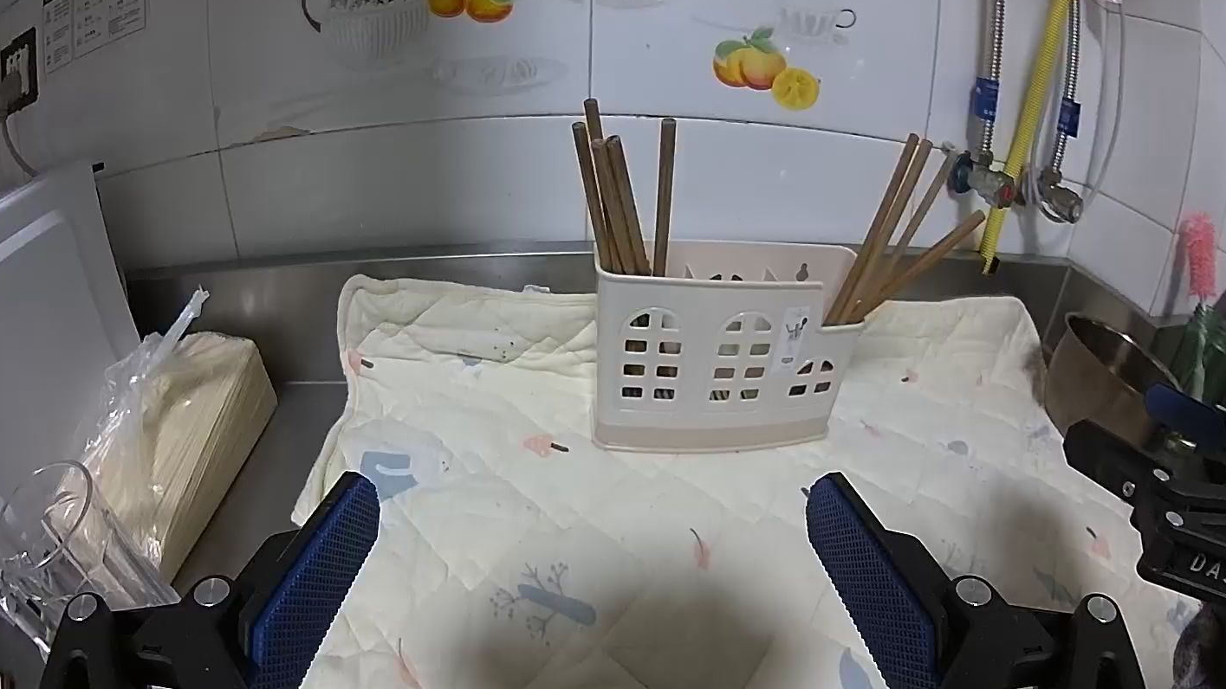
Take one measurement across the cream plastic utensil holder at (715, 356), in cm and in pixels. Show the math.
Real size ~ 15.5 cm
Opposite edges: (726, 450), (730, 243)
Apparent size = sqrt((730 - 726)**2 + (450 - 243)**2) = 207 px
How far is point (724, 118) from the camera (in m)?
0.412
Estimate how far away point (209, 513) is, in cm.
30.1
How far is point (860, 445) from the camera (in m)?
0.393
